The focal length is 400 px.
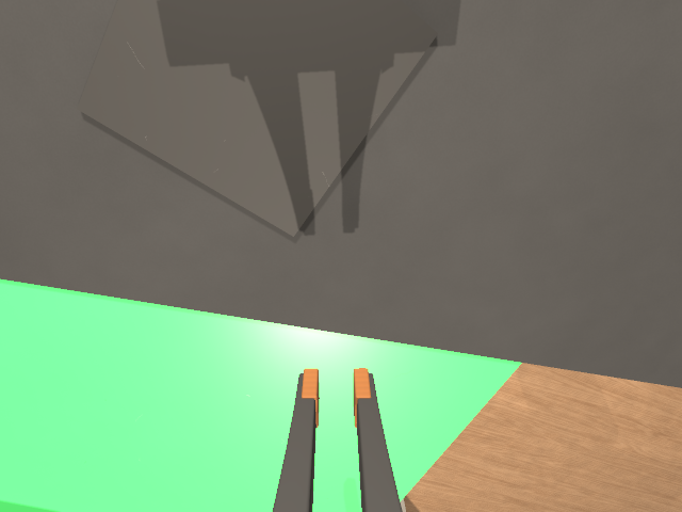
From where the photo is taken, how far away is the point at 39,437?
25.4 centimetres

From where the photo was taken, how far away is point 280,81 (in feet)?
0.52

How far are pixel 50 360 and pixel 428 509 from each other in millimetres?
2133

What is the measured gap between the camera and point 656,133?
0.601 feet

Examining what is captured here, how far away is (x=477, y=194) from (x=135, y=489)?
0.31 metres

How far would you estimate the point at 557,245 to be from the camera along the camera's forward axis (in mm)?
208

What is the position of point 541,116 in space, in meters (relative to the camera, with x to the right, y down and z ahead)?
(0.087, -0.061, 0.176)

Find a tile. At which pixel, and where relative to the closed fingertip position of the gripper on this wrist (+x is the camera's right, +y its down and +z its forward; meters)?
[254, 90], offset (-0.033, -0.117, 0.006)

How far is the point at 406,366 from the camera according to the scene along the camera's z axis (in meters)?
0.24

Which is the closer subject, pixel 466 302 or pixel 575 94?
pixel 575 94

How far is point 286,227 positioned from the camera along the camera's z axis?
0.622 ft

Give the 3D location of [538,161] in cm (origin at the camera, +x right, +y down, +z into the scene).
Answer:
(9.0, -4.3, 18.5)

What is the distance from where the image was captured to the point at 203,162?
6.78 inches

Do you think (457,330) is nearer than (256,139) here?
No

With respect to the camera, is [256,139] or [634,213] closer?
[256,139]

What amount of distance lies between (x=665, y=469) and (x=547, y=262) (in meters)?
2.37

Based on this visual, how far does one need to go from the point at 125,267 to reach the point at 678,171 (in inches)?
10.70

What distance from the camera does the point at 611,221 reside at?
0.666ft
